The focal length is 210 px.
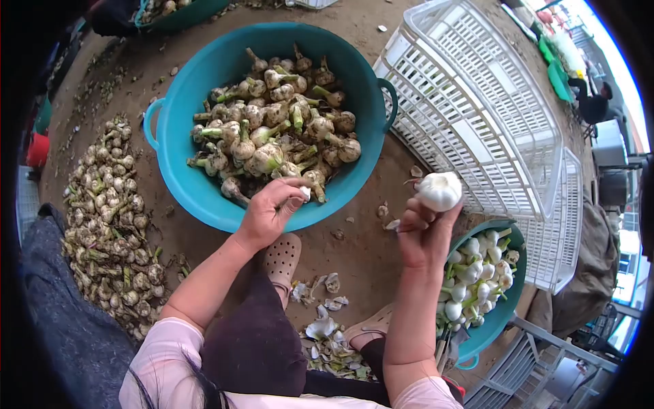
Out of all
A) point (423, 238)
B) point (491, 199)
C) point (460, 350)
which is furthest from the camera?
point (460, 350)

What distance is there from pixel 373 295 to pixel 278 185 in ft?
1.698

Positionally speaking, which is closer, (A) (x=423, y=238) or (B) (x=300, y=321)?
(A) (x=423, y=238)

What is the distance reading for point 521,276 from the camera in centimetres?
58.8

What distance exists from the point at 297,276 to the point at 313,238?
124 millimetres

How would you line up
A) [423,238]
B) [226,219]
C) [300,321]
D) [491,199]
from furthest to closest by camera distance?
[300,321] > [491,199] > [226,219] > [423,238]

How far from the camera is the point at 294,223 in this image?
0.412 m

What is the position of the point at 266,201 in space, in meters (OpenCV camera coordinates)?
(-0.098, -0.011, 0.287)

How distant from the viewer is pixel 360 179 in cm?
43.7

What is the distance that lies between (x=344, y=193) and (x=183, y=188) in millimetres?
365

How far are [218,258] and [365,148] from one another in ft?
1.216

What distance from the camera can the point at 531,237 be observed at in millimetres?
618

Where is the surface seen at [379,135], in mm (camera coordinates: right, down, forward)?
(96, -163, 442)

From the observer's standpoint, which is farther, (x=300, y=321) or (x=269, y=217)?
(x=300, y=321)

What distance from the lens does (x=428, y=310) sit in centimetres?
26.5

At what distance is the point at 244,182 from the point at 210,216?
144 mm

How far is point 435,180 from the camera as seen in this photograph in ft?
0.786

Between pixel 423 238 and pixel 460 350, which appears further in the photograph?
pixel 460 350

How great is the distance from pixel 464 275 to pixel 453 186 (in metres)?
0.458

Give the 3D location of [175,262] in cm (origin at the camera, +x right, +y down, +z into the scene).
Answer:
(-53.9, 18.2, 54.2)

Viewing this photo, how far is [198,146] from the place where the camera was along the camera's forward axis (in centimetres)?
47.0

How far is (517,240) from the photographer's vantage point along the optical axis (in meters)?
0.552

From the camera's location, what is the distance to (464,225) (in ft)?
2.301
